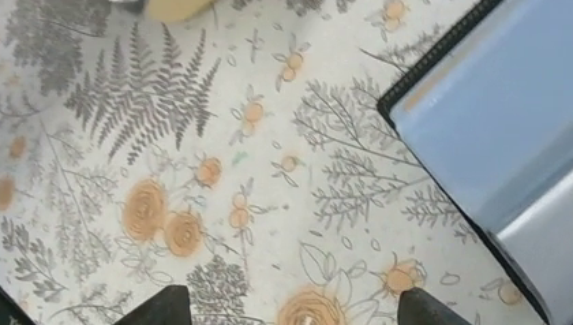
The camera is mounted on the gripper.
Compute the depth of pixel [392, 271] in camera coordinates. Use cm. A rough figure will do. 26 cm
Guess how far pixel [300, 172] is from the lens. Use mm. 307 mm
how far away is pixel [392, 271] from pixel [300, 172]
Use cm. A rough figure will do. 7 cm
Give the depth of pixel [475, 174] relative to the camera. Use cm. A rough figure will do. 24 cm
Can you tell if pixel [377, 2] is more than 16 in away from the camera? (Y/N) N
